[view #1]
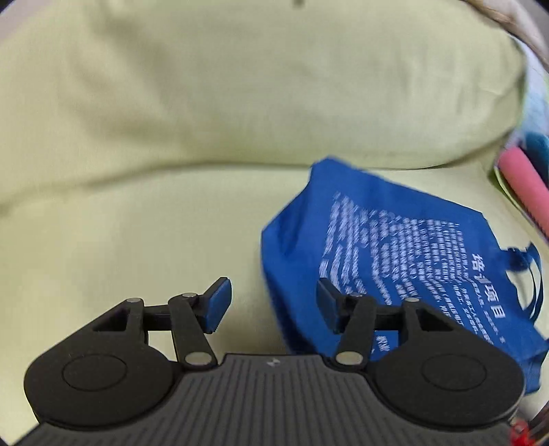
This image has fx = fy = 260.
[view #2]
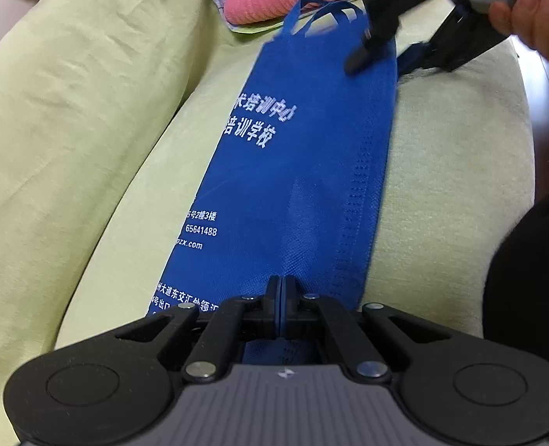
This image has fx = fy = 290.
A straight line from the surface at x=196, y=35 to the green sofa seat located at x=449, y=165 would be 59.0 centimeters long.
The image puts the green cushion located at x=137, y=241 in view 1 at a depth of 30.8 centimeters.
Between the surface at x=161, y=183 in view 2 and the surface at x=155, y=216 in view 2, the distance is 6.5 centimeters.
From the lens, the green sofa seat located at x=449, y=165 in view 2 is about 15.8 centimeters away.
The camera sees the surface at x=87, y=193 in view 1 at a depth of 38.2 centimeters.
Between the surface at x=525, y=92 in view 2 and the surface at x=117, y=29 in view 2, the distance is 61.2 centimeters.
